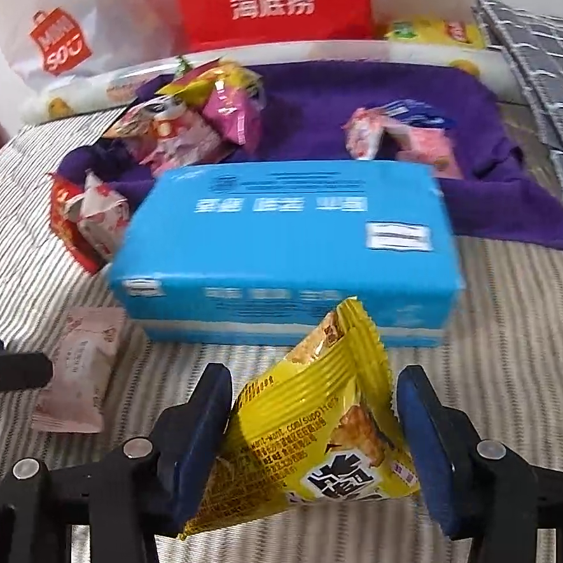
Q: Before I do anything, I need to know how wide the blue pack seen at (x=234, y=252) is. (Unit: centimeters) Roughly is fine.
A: Approximately 9cm
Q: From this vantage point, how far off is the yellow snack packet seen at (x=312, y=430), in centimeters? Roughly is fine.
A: Approximately 9cm
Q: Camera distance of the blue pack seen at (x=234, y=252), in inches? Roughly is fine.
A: Approximately 6in
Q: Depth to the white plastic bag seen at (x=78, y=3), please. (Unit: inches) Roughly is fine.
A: Approximately 13in
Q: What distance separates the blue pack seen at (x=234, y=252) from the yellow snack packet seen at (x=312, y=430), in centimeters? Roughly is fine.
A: Approximately 9cm
